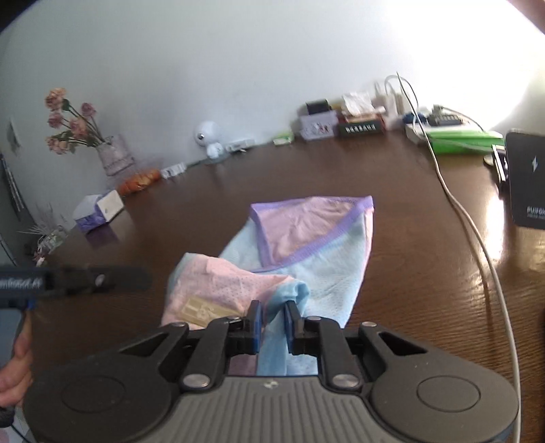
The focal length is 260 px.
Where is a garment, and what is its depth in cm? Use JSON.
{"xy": [315, 242], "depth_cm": 24.0}
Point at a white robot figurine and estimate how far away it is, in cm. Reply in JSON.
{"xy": [207, 133], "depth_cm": 67.3}
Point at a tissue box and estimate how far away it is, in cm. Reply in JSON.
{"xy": [95, 211], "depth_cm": 59.2}
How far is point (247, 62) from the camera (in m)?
0.592
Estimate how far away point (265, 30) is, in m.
0.509
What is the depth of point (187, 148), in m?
0.845
